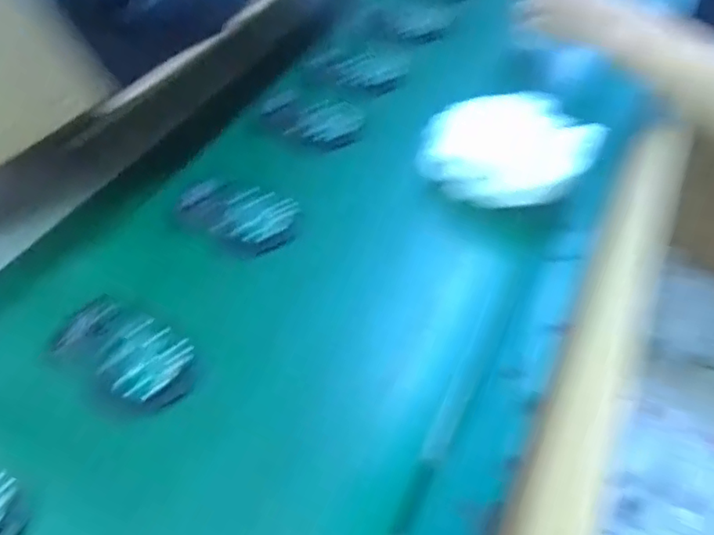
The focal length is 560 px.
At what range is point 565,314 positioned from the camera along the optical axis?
18.59 inches

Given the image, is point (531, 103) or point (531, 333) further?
point (531, 103)

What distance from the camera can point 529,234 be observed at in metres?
0.566

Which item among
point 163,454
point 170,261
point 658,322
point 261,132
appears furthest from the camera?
point 658,322

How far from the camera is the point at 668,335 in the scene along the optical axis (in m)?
0.663

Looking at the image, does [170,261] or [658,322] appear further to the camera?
[658,322]

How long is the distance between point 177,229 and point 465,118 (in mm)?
297

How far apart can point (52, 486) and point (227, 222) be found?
259mm

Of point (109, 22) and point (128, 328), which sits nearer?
point (128, 328)

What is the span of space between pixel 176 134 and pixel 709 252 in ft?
2.118

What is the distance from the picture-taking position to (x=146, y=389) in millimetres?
415

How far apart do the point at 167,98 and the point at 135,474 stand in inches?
15.37

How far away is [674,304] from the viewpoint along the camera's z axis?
2.215 ft

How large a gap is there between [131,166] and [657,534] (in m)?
0.626

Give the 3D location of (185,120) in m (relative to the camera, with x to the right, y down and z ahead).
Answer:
(-0.200, -0.173, 0.660)

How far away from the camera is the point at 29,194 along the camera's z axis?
0.500 m

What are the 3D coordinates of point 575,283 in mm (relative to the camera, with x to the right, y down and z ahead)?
(192, 14, 496)

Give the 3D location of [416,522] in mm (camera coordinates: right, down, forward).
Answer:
(38, 162, 359)

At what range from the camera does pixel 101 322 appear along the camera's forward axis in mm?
452

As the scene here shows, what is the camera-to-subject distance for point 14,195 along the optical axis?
0.486 m

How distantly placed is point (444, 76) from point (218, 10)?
30.7 cm

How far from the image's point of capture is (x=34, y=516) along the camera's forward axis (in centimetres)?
36.5

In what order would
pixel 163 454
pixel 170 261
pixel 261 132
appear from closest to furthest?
pixel 163 454, pixel 170 261, pixel 261 132
